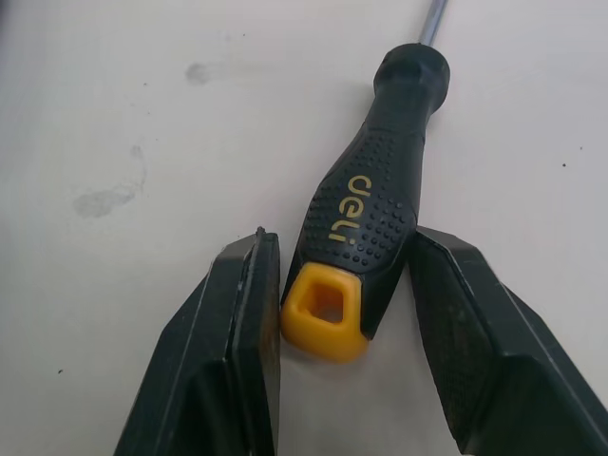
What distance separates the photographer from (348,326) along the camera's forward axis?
81mm

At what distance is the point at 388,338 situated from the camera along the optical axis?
87mm

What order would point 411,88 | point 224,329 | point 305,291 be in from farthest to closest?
point 411,88
point 305,291
point 224,329

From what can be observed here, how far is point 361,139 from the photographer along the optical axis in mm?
100

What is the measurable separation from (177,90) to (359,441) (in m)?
0.126

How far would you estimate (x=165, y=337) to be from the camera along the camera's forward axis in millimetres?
61

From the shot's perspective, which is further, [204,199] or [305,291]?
[204,199]

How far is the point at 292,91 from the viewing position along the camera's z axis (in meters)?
0.129

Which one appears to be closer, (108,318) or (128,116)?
(108,318)

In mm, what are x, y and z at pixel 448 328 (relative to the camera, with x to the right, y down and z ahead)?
(27, 19, 70)

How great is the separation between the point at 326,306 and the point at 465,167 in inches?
2.24

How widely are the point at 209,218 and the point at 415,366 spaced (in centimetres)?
6.9

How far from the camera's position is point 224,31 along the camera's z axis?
0.482ft

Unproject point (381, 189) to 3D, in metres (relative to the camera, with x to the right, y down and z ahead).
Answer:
(0.018, -0.009, 0.088)

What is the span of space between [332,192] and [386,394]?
4.9 cm

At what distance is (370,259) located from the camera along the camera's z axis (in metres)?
0.083

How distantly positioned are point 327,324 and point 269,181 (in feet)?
0.157

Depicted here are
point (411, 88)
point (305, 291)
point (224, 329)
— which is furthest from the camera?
point (411, 88)

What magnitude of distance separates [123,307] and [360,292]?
0.214ft

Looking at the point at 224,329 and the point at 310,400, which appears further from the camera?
the point at 310,400

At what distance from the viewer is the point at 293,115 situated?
0.406 ft

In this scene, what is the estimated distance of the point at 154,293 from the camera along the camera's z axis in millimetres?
102

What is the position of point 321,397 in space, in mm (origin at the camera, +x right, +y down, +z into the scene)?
(4, 39, 85)
